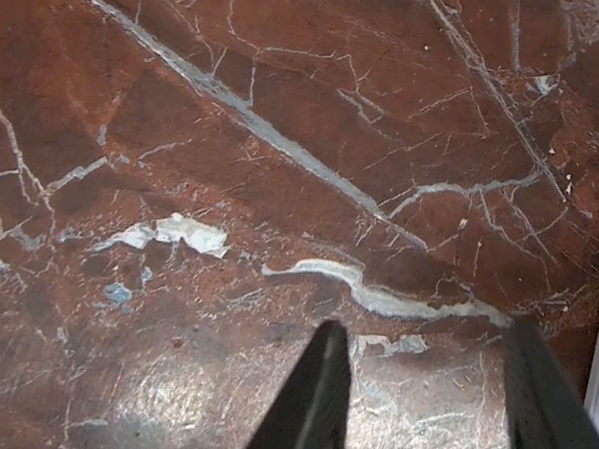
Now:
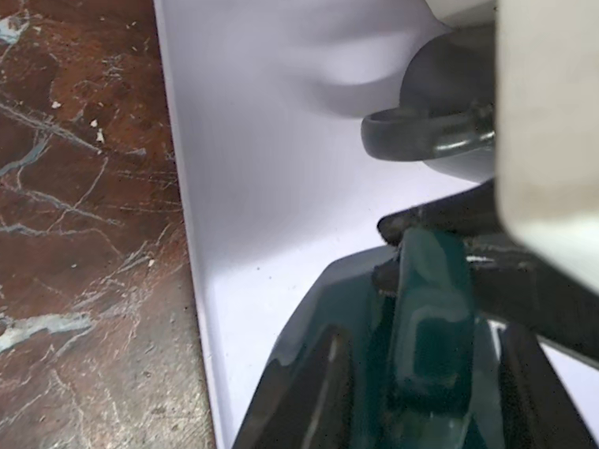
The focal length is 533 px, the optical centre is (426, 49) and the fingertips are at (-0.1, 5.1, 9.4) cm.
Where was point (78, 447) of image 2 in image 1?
[472, 427]
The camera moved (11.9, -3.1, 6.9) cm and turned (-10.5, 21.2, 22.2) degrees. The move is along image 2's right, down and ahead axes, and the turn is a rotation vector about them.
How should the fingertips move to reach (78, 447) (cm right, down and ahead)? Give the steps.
In image 1: (472, 427)
Lens distortion: small
Corrected for the turn = (472, 427) rotated by (10.5, -21.2, -22.2) degrees = (391, 291)
Shift in x = 391 − 78 = 313 px
Pixels from centre = 391 − 426 = -35 px
Depth = (focal length × move right − pixels from centre × move ahead) / shift = (533 × 11.9 − (-35) × 6.9) / 313 = (6342.7 − (-241.5)) / 313 = 6584.2 / 313 = 21.0 cm
Right of the camera ≈ -13.8 cm
Down from the camera ≈ 14.7 cm
Offset = (right, down, depth) − fingertips = (-13.8, 14.7, 21.0) − (-0.1, 5.1, 9.4) = (-13.7, 9.6, 11.6) cm
Between the fingers? no
